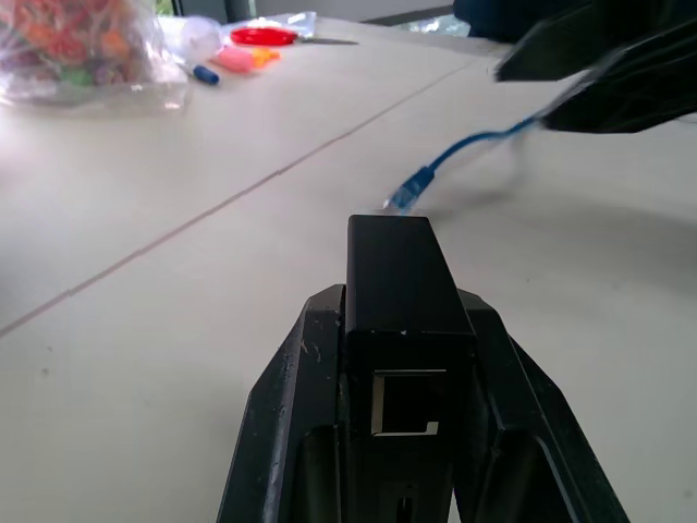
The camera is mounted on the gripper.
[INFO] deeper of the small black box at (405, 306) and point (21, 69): point (21, 69)
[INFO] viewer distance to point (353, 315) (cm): 7
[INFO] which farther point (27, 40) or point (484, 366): point (27, 40)
